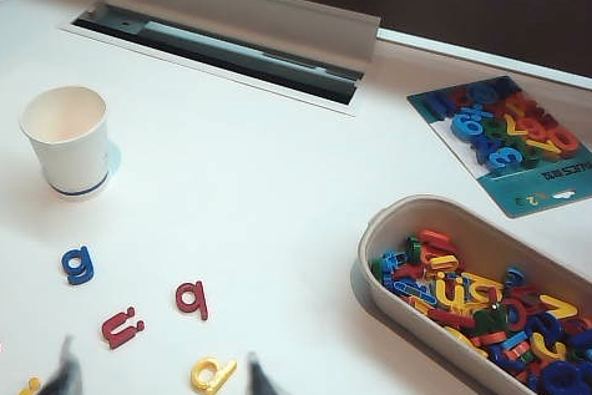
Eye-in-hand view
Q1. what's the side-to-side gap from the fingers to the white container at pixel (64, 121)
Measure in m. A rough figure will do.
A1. Close to 0.14 m to the left.

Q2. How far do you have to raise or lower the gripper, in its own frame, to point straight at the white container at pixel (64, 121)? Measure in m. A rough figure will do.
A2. The gripper should go 0.17 m down.

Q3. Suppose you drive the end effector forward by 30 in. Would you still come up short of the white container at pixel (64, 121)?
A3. no

